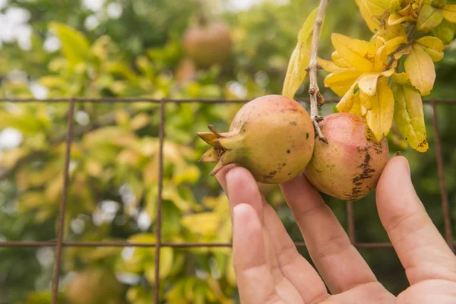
Input: In terms of distance to the camera, which is greater: the spot at pixel [324, 220] or the ripe pomegranate located at [265, 139]?
Output: In terms of distance to the camera, between the spot at pixel [324, 220] and the ripe pomegranate located at [265, 139] the larger belongs to the spot at pixel [324, 220].
Input: Range to the green leaf located at [299, 58] (mm)?
Output: The camera sees the green leaf located at [299, 58] at a depth of 364 millimetres.
Input: Not the pixel distance, the real one: how far is the green leaf located at [299, 58] from the yellow leaf located at [410, 116] (mm)?
Output: The 3D distance between the green leaf located at [299, 58] and the yellow leaf located at [410, 116] comes to 69 millimetres.
Input: What depth does the camera see the yellow leaf located at [410, 116] at (mm)?
Output: The camera depth at the yellow leaf located at [410, 116] is 343 millimetres.
